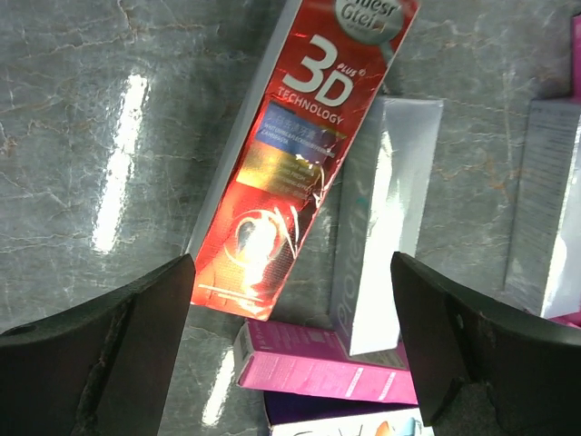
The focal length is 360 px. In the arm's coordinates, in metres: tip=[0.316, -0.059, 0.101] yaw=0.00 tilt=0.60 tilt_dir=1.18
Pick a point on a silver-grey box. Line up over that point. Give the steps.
Silver-grey box: at (543, 272)
Where the gripper would land: (268, 222)
Error right in the image ≈ 0.215 m
Error up in the image ≈ -0.064 m
Image right, in the arm's axes = (cos(yaw), sin(yaw)) = (cos(0.00), sin(0.00)) = (1.000, 0.000)
Image up, in the arm's axes = (-sin(yaw), cos(yaw)) = (0.000, 1.000)
Move = error right × image right + error up × image up = 0.215 × (1.000, 0.000) + (-0.064) × (0.000, 1.000) = (0.215, -0.064) m
New position = tip + move = (0.316, -0.059) + (0.215, -0.064) = (0.531, -0.123) m
Distance to move = √(0.215² + (-0.064)²) = 0.224 m
Lined up to begin with (within 0.02 m)? 0.224 ≥ 0.02, so no
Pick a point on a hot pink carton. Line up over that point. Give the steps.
Hot pink carton: at (279, 356)
Where the gripper would land: (268, 222)
Error right in the image ≈ 0.005 m
Error up in the image ≈ -0.098 m
Image right, in the arm's axes = (cos(yaw), sin(yaw)) = (cos(0.00), sin(0.00)) = (1.000, 0.000)
Image up, in the arm's axes = (-sin(yaw), cos(yaw)) = (0.000, 1.000)
Move = error right × image right + error up × image up = 0.005 × (1.000, 0.000) + (-0.098) × (0.000, 1.000) = (0.005, -0.098) m
New position = tip + move = (0.316, -0.059) + (0.005, -0.098) = (0.321, -0.157) m
Distance to move = √(0.005² + (-0.098)²) = 0.098 m
Lined up to begin with (within 0.02 m)? 0.098 ≥ 0.02, so no
